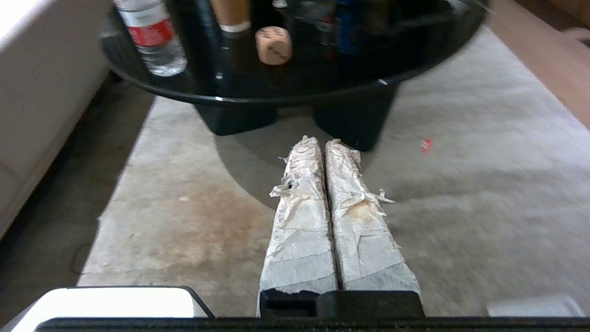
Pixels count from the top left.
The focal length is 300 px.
point <558, 61> to the die at pixel <274, 44> straight line - 132cm
point <436, 149> to point <236, 290> straight line - 72cm
point <97, 103> to point <273, 151> straight line - 85cm
point <68, 69> to point <238, 24> straight line - 66cm
